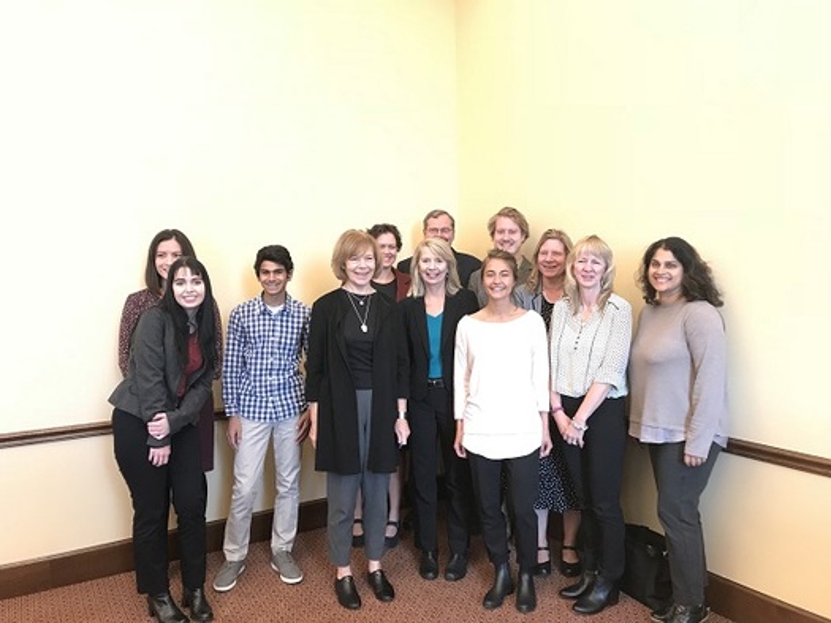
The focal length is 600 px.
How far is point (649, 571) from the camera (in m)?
2.457
